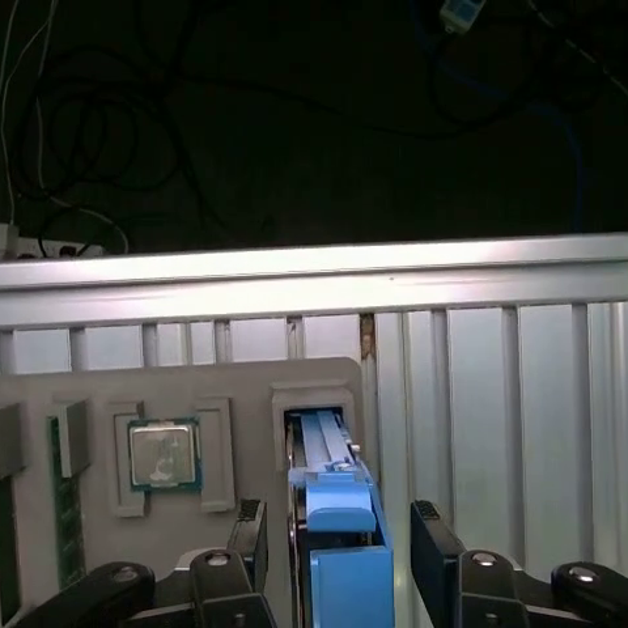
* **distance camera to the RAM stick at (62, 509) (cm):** 25.5
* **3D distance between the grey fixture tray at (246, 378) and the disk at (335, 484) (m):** 0.143
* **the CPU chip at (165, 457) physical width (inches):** 1.4
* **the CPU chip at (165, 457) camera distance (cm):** 26.5
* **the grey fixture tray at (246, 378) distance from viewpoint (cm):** 27.8
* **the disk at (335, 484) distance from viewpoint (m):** 0.142
